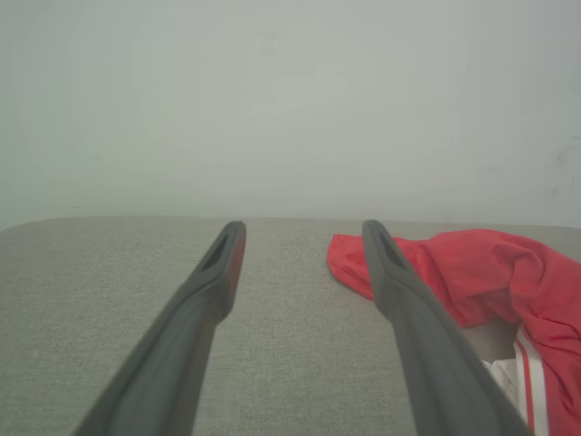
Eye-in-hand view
Prompt: the spot at <487, 188> or the garment at <503, 272> nearer to camera
Reply in plain English.
Response: It looks like the garment at <503, 272> is nearer.

Prompt: Is it the spot at <121, 212> or the spot at <360, 69> that's farther from the camera? Reply in plain English.
Response: The spot at <121, 212> sits farther back.

Prompt: Is the spot at <408, 80> out past 1 meter from the camera?
Response: No

Prompt: How far is the spot at <473, 306> from the garment at <503, 272>? Reply in plain English.
Response: Roughly 0.049 meters in a straight line.

Prompt: What's the as-the-crow-flies distance from the spot at <486, 109> to the spot at <121, 212>? Reply in plain English.
Response: Best guess: 0.804 meters.

